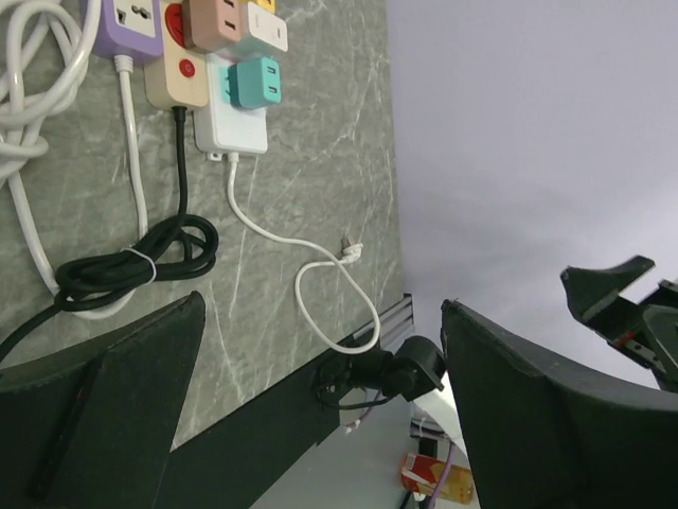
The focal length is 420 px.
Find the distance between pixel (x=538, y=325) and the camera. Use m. Roughly 0.799 meters
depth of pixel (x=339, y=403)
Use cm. Roughly 63.7 centimeters
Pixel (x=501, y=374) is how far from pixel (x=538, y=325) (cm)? Roughly 79.5 centimeters
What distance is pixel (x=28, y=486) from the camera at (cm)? Roughly 7.0 centimeters
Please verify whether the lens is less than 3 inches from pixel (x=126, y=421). No
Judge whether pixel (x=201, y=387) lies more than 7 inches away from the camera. Yes
